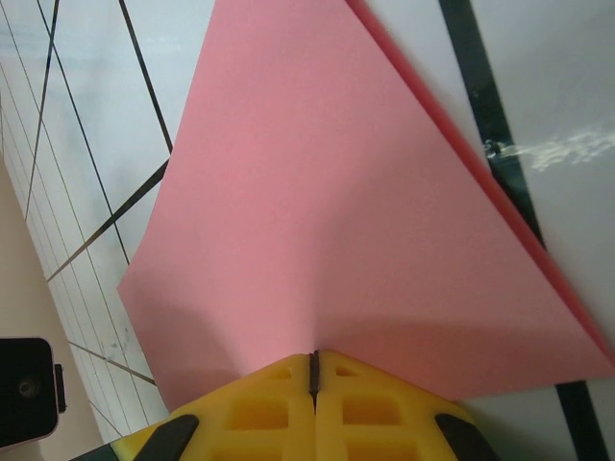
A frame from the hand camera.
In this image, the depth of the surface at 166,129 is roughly 12.5 cm.
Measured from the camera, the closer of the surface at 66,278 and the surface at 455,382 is the surface at 455,382.
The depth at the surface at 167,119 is 12.2 cm.
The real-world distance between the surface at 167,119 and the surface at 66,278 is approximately 37.0 cm.
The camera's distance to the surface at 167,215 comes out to 14.2 cm.
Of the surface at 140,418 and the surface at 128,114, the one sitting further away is the surface at 140,418.
